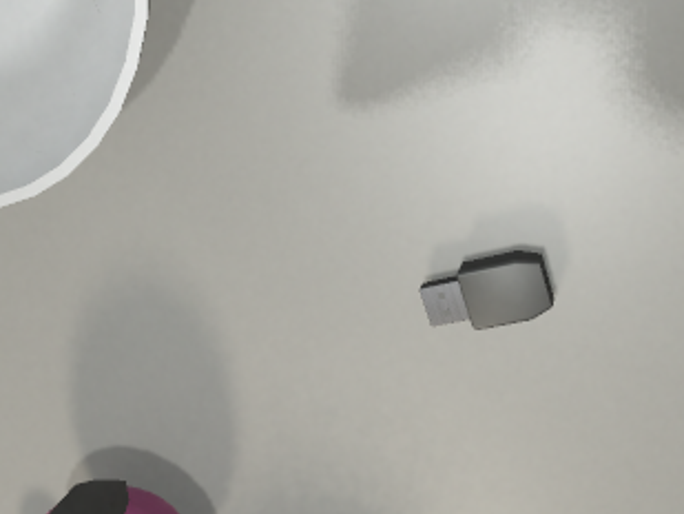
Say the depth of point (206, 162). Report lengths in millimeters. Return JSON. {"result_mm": 267}
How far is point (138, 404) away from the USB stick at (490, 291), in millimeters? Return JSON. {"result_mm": 130}
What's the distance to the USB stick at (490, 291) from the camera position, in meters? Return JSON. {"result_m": 0.246}
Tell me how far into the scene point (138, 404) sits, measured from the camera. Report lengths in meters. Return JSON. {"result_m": 0.308}
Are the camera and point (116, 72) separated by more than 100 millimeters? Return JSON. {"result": true}
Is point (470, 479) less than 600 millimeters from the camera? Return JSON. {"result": true}
